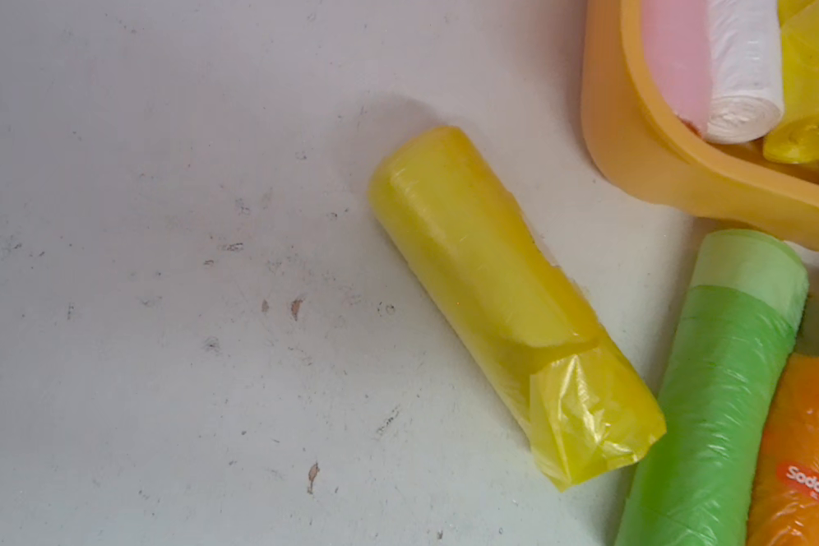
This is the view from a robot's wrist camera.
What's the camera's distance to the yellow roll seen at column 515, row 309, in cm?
20.1 centimetres.
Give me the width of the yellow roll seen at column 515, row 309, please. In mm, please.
45 millimetres.
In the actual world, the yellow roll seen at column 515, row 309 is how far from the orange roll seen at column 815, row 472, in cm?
13.8 centimetres.
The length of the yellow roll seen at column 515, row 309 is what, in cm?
13.7 centimetres.
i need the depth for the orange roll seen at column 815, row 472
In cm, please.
21.9 centimetres.
